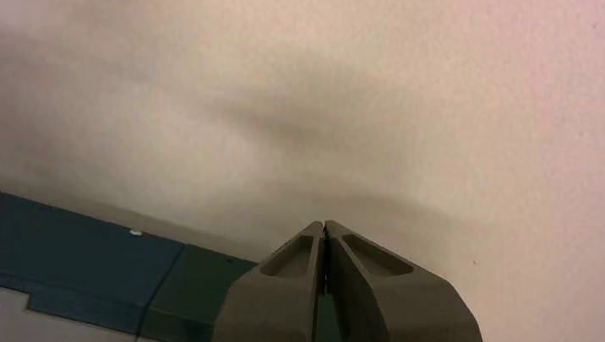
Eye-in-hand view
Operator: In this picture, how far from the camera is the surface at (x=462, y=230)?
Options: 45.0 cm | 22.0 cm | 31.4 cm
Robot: 22.0 cm
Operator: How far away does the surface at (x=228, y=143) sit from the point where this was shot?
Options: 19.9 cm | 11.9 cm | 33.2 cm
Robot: 19.9 cm
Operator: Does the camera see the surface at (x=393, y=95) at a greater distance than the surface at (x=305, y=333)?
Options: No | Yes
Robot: Yes
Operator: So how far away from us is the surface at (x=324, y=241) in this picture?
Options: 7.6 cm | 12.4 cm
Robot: 12.4 cm
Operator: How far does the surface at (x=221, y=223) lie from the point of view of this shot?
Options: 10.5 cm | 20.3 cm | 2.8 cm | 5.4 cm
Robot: 20.3 cm
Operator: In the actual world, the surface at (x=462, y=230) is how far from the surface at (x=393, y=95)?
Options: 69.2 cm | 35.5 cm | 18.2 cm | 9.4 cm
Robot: 9.4 cm
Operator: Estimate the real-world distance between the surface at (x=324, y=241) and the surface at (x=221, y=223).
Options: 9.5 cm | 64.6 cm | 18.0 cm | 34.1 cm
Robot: 9.5 cm
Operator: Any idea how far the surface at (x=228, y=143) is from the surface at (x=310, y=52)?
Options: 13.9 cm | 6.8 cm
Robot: 6.8 cm
